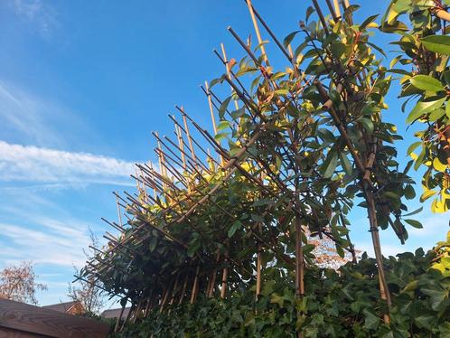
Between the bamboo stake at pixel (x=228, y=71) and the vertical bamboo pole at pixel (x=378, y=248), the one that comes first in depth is the vertical bamboo pole.
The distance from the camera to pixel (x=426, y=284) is 8.1 feet.
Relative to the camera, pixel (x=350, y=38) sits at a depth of 9.2 feet.
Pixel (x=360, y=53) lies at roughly 9.5 feet from the camera.
